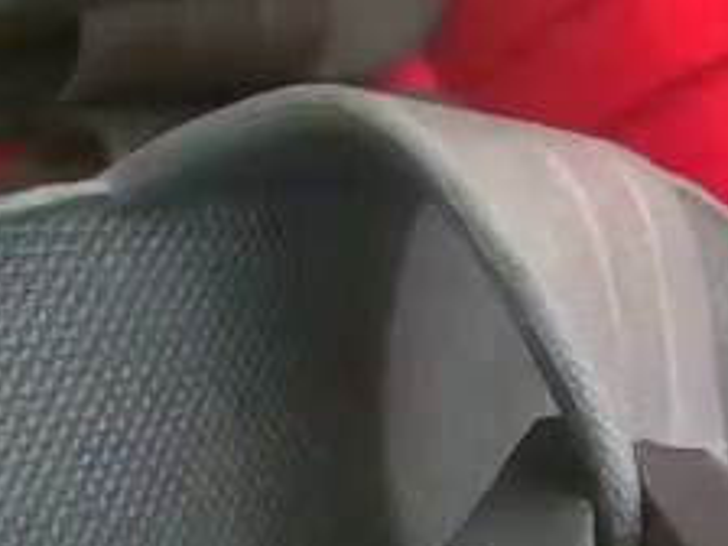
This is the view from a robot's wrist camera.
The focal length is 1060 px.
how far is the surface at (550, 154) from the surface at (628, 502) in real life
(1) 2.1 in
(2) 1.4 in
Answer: (1) 2.1 in
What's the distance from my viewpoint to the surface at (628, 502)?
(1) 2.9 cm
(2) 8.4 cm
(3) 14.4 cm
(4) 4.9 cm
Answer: (2) 8.4 cm
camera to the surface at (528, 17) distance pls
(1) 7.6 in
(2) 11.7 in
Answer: (2) 11.7 in
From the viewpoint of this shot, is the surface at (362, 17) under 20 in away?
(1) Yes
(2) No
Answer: (1) Yes
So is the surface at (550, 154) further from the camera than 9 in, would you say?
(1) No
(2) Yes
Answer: (1) No
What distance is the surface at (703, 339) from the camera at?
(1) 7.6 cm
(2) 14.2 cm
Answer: (2) 14.2 cm
